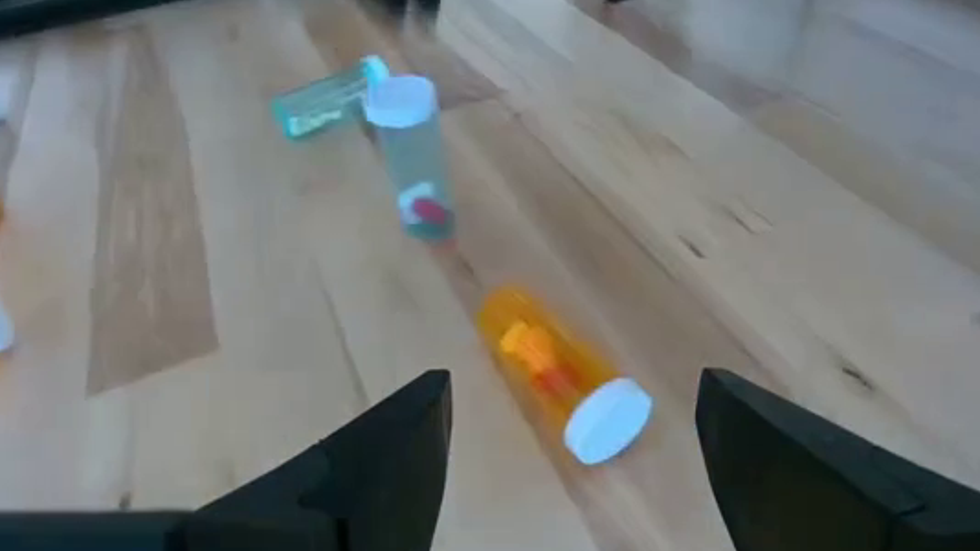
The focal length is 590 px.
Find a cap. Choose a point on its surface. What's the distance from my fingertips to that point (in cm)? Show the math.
Where the fingertips would meet: at (578, 395), depth: about 10.9 cm
Cap: at (610, 417), depth: about 16.6 cm
Forward = object depth - fingertip depth = 16.6 - 10.9 = 5.7 cm
Right of the fingertips: about 1.4 cm
Down from the fingertips: about 1.6 cm
Total distance = sqrt(forward^2 + right^2 + down^2) = sqrt(5.7^2 + 1.4^2 + 1.6^2) = 6.1 cm
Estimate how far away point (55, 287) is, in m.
0.25
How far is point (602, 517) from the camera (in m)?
0.17
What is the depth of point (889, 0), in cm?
38.9
